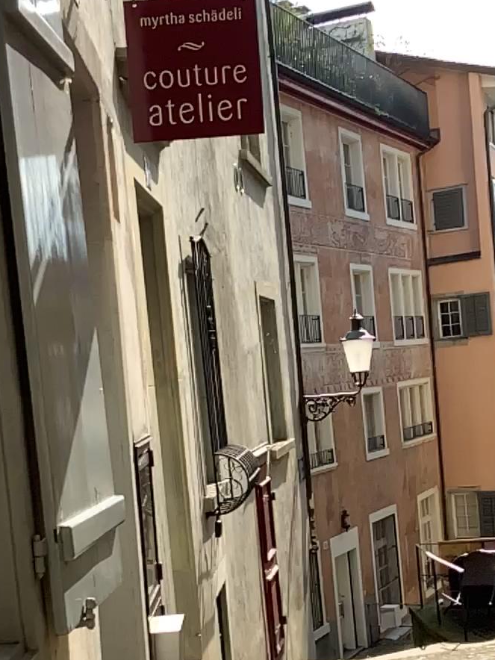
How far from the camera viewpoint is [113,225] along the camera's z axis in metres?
4.71

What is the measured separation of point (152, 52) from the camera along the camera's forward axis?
13.5 ft

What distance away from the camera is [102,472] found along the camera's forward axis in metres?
4.58

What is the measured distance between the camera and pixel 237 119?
4139mm

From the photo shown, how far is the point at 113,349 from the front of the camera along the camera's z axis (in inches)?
184

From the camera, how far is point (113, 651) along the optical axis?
465cm

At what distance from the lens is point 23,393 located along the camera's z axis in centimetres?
254

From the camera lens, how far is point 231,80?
412 centimetres
